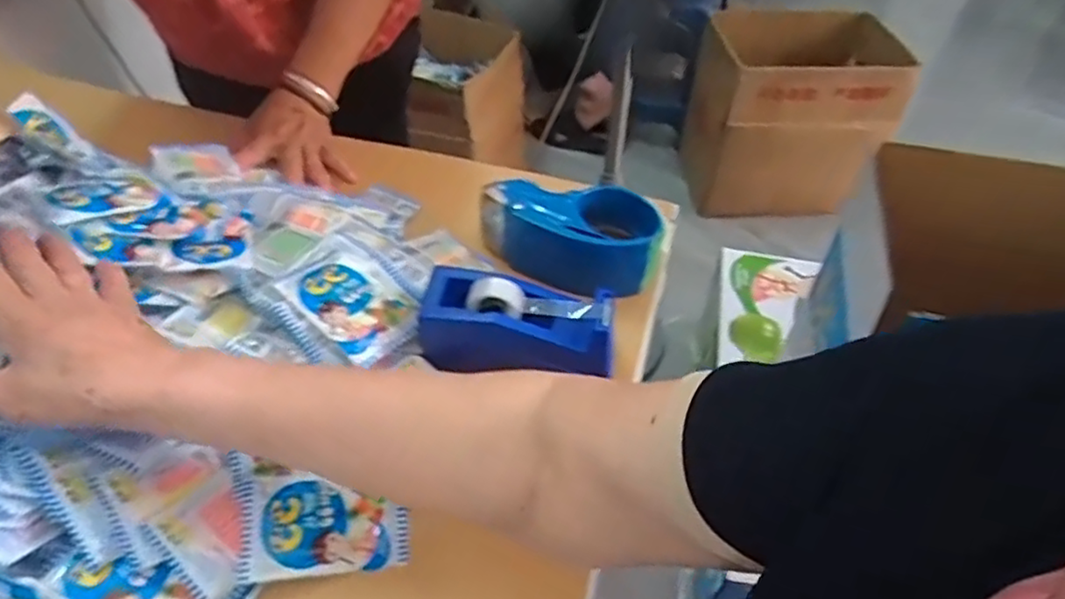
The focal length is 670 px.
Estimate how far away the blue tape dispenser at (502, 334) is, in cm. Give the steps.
Opposite edges: (418, 314), (613, 339)
True size ~ 15.4 cm
Size in pixels = sqrt((613 - 418)**2 + (339 - 314)**2) = 197 px
Depth = focal length * true size / size in pixels = 670 * 15.4 / 197 = 52.4 cm
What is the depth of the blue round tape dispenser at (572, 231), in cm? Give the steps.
Opposite edges: (482, 227), (663, 239)
True size ~ 16.5 cm
Size in pixels = sqrt((663 - 482)**2 + (239 - 227)**2) = 181 px
Depth = focal length * true size / size in pixels = 670 * 16.5 / 181 = 61.1 cm
